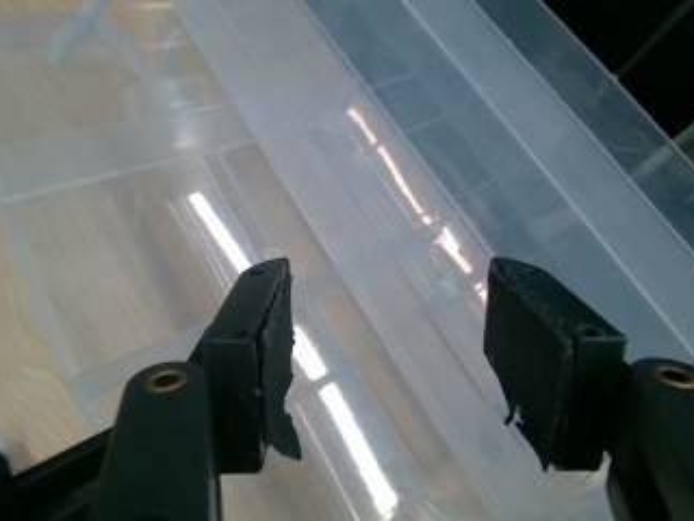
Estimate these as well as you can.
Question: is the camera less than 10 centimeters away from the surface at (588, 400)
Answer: Yes.

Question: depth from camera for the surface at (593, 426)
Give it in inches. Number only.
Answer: 2.9

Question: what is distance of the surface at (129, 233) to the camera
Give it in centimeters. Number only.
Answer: 30.6

